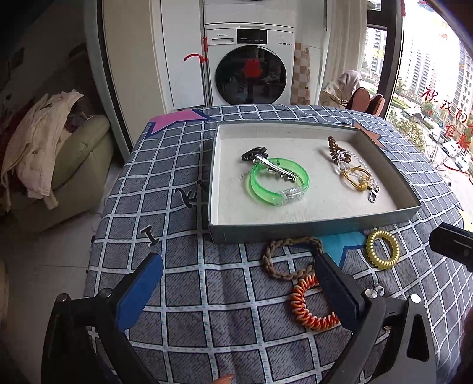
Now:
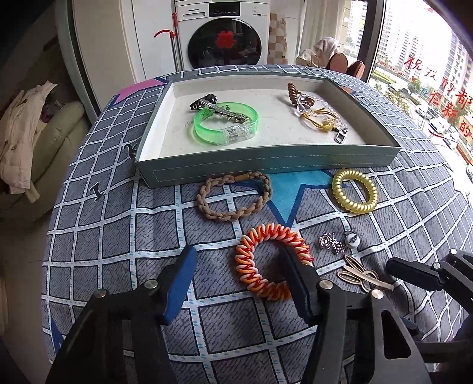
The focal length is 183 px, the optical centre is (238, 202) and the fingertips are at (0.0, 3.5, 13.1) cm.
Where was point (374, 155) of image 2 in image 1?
[400, 216]
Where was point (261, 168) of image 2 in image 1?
[315, 234]
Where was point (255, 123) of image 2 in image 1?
[307, 187]
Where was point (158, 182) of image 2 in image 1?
[224, 241]
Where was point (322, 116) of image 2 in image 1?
[359, 174]
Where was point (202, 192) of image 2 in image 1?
[267, 254]
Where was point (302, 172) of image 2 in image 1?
[344, 233]
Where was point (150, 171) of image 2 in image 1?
[221, 232]
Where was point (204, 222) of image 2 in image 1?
[269, 280]
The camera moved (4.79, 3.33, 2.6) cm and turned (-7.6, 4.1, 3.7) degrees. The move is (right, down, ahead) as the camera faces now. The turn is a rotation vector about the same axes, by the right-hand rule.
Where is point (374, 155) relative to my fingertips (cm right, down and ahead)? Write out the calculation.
Match in image 1: (400, 216)
Lens distortion: too large to triangulate
Depth by eye ≈ 15.6 cm
Right of the camera ≈ 15.1 cm
Down from the camera ≈ -5.2 cm
Offset = (right, down, depth) − fingertips = (15.1, -5.2, 15.6) − (0.0, 3.5, 13.1) = (15.1, -8.7, 2.5) cm
Between the fingers? no
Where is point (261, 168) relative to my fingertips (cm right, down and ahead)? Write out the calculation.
Match in image 1: (315, 234)
Lens distortion: too large to triangulate
Depth by eye ≈ 15.6 cm
Right of the camera = (x − centre x) × depth / focal length = (261 − 238) × 15.6 / 183 = 2.0 cm
Down from the camera = (y − centre y) × depth / focal length = (168 − 202) × 15.6 / 183 = -2.9 cm
Offset = (right, down, depth) − fingertips = (2.0, -2.9, 15.6) − (0.0, 3.5, 13.1) = (2.0, -6.4, 2.5) cm
Between the fingers? no
